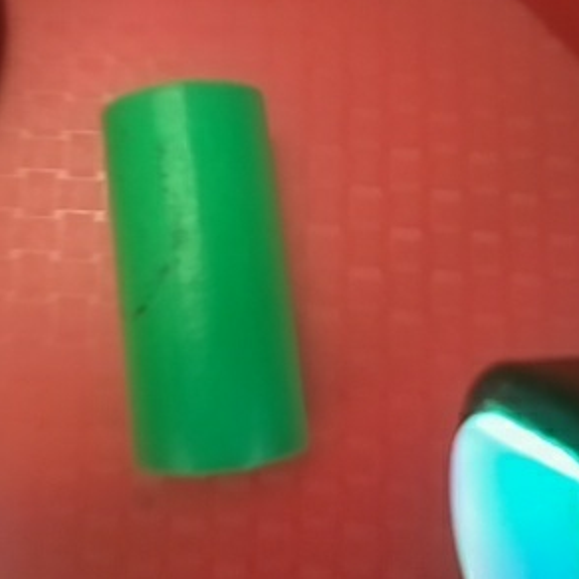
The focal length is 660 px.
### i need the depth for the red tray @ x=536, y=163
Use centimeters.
The z-distance from the camera to the red tray @ x=536, y=163 is 13.7 centimeters.

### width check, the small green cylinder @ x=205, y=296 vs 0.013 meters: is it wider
Yes

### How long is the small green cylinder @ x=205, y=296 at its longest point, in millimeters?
Judging from the image, the small green cylinder @ x=205, y=296 is about 64 millimeters long.

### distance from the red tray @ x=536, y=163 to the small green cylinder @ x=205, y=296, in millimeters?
Going straight from the red tray @ x=536, y=163 to the small green cylinder @ x=205, y=296 covers 80 millimeters.

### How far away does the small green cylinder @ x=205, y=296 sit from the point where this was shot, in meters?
The small green cylinder @ x=205, y=296 is at a depth of 0.107 meters.

